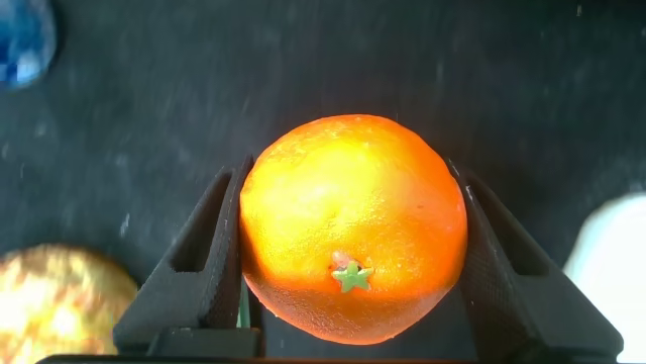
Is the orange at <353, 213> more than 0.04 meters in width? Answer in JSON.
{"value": true}
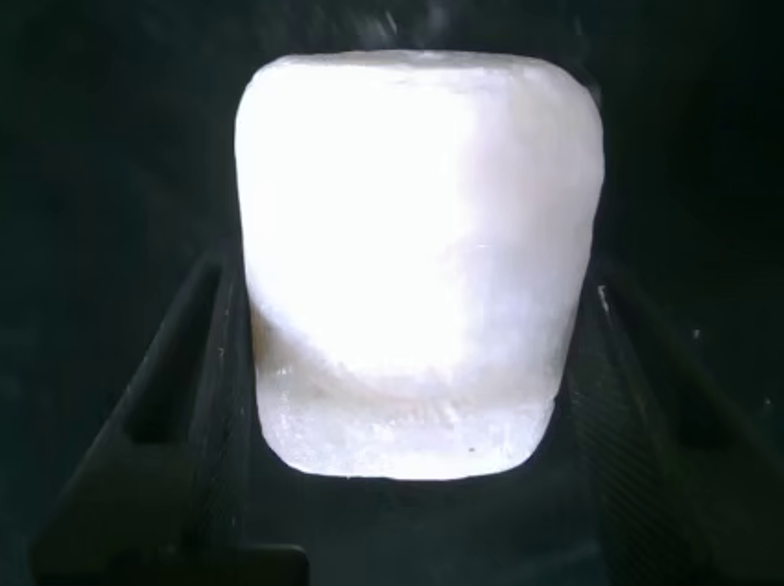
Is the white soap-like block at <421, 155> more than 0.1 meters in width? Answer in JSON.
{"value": false}
